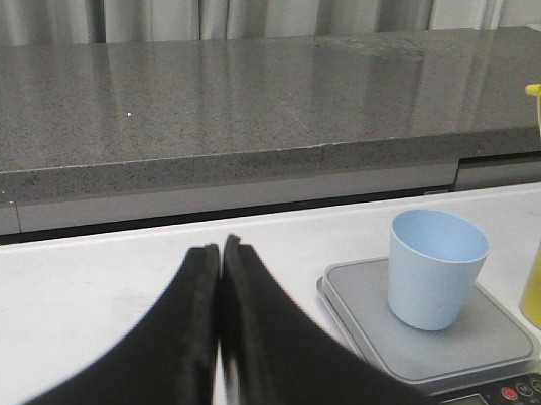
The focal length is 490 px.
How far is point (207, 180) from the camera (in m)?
0.608
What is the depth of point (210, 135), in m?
0.645
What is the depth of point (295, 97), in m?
0.786
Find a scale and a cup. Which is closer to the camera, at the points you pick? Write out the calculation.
Scale: at (477, 366), depth ≈ 38.8 cm
Cup: at (438, 250), depth ≈ 42.8 cm
Depths: 38.8 < 42.8
Closer to the camera: scale
